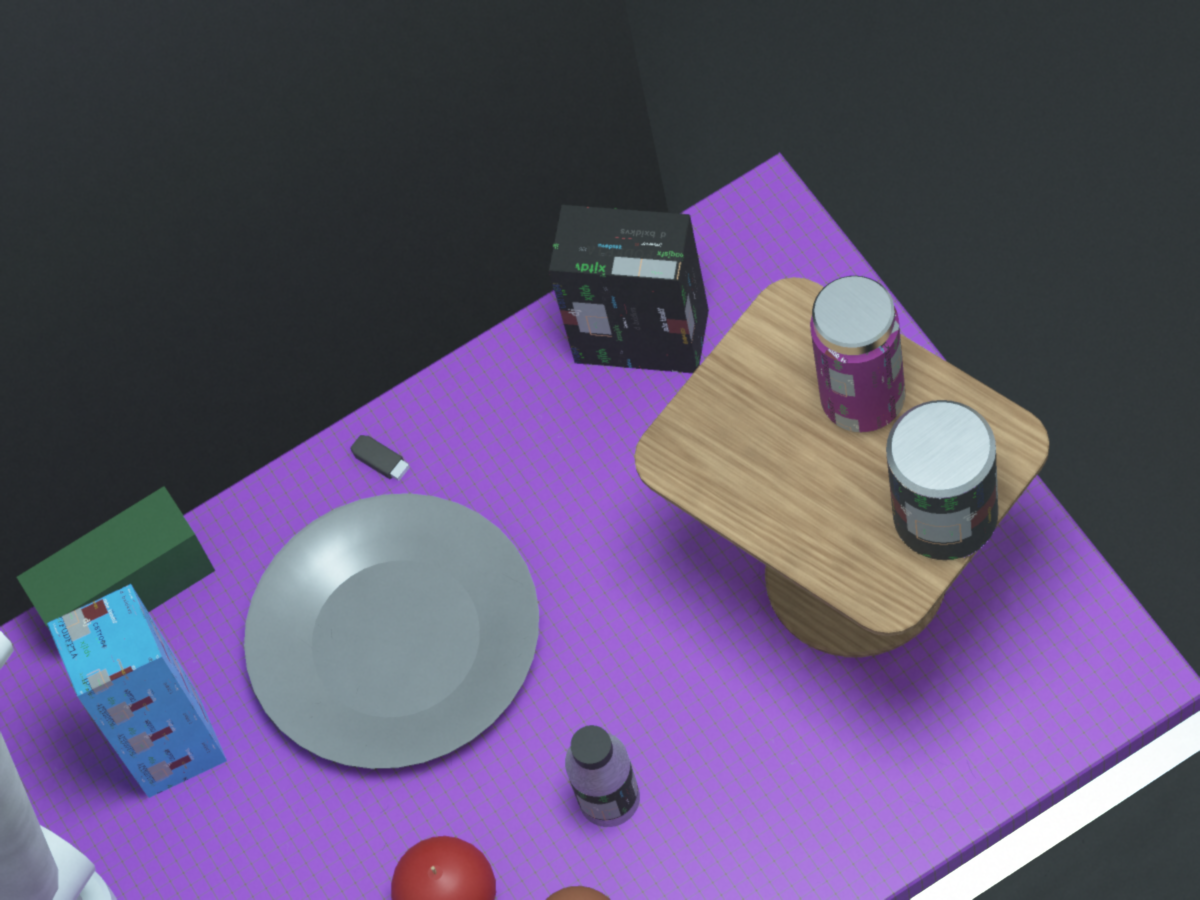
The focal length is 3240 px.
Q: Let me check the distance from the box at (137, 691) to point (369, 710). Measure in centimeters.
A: 22 cm
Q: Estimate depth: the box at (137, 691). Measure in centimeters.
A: 236 cm
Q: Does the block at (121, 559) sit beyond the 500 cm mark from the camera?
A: nope
